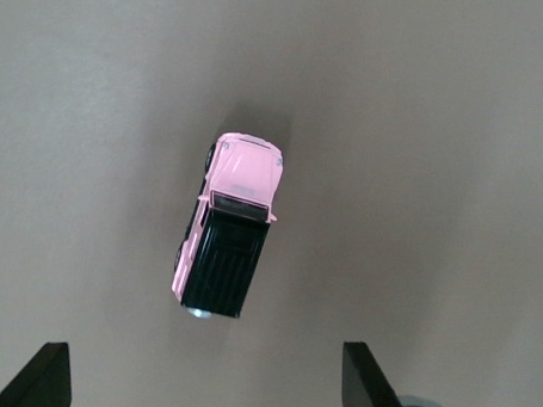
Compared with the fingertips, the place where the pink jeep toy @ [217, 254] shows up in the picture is higher.
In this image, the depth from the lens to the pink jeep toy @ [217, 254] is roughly 31.1 centimetres.
